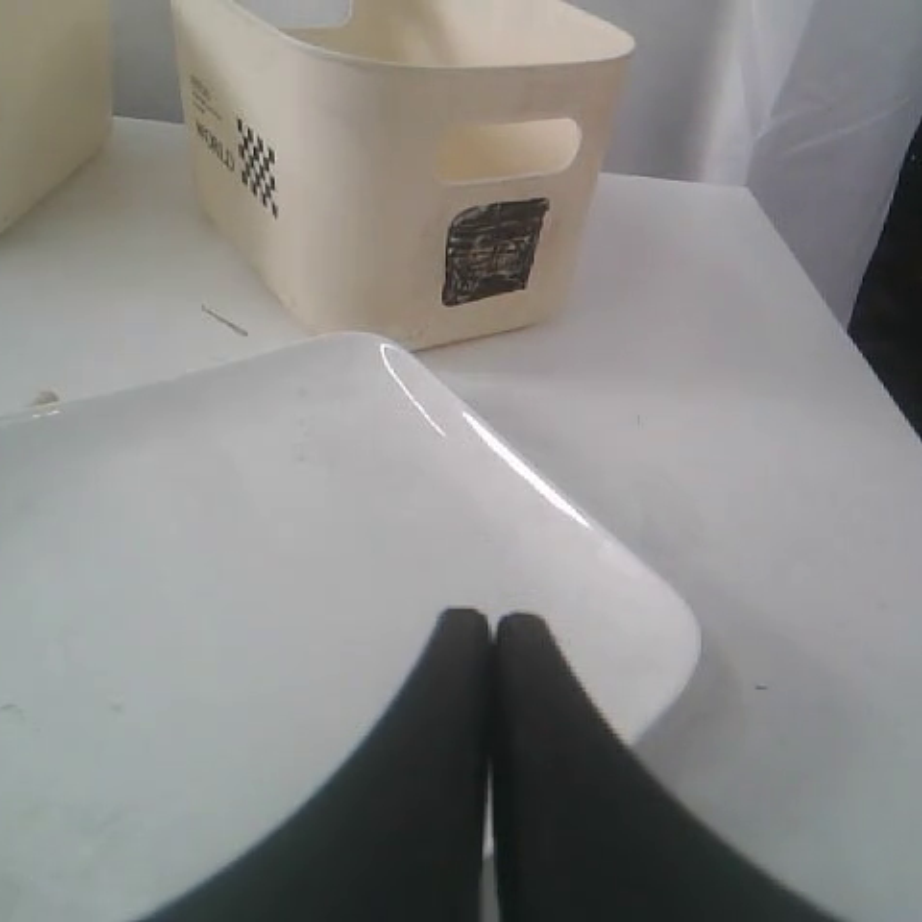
**In the direction the gripper is pointing, how far off is the white plate located at (266, 579)? Use mm. Leave out the unit.**
207

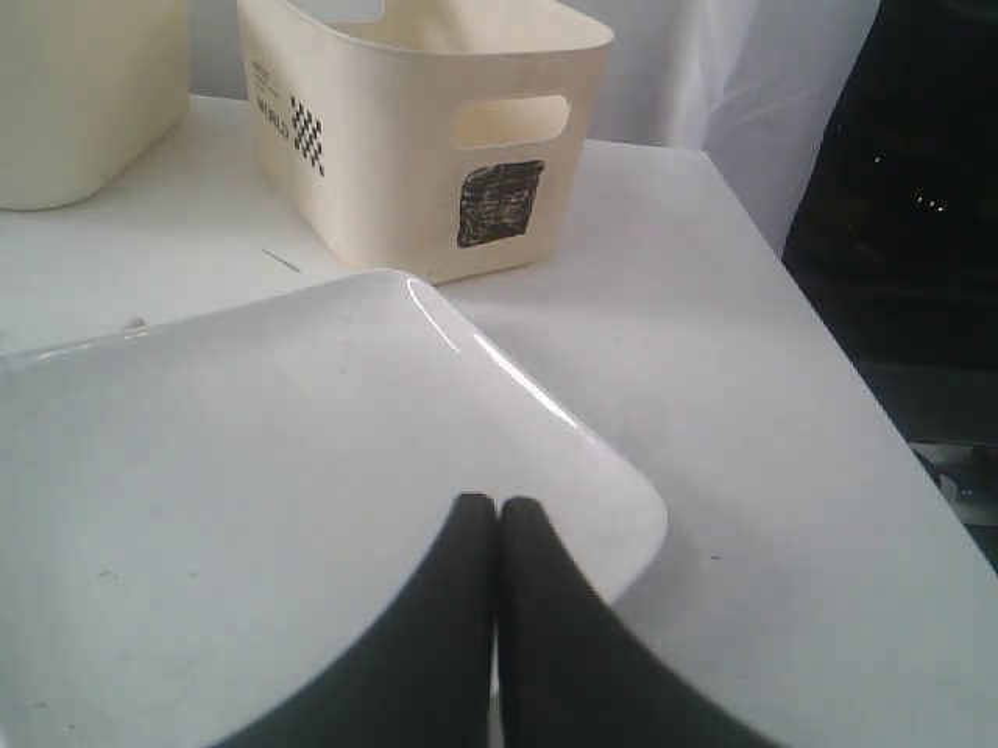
**In the direction the gripper is pointing, how far off is the white plate located at (236, 466)? Use mm. Leave out the unit.**
204

